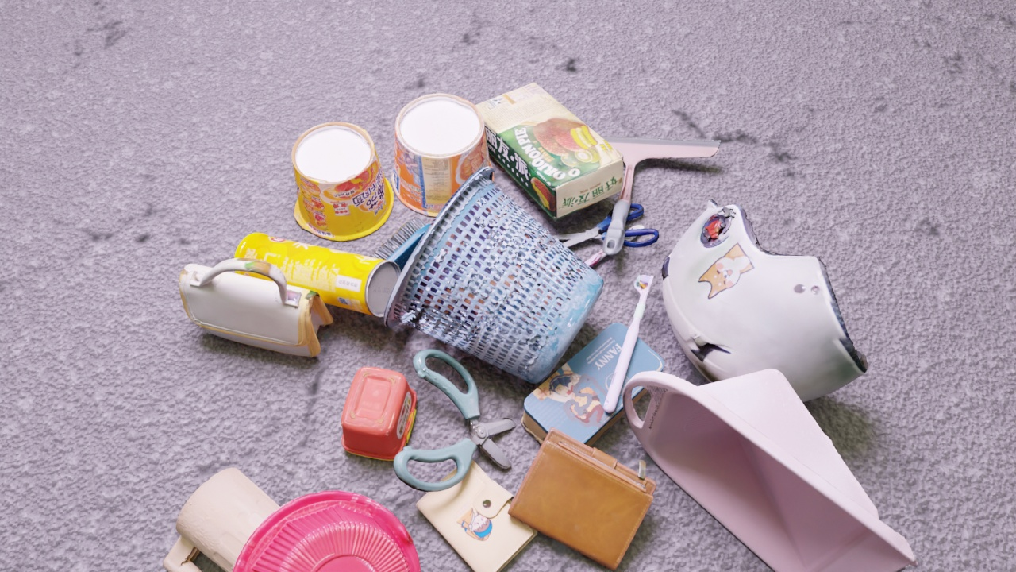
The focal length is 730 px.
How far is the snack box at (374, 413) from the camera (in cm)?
83.4
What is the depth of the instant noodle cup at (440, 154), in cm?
102.6
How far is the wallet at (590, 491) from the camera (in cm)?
78.2
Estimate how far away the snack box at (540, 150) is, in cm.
103.5
